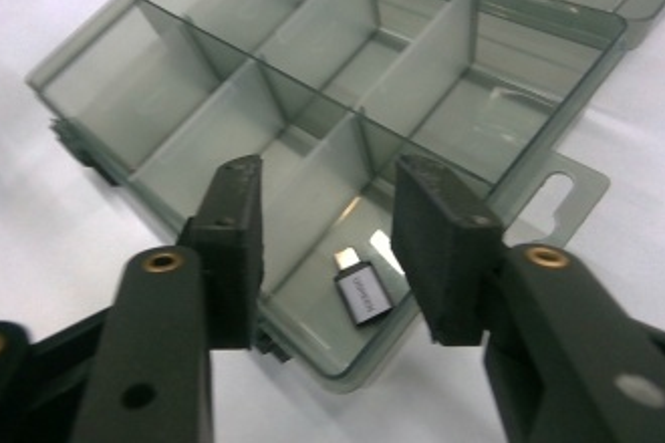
approx. length of the small USB adapter: 0.025 m.
the small USB adapter - width: 0.013 m.
depth at the small USB adapter: 0.146 m.
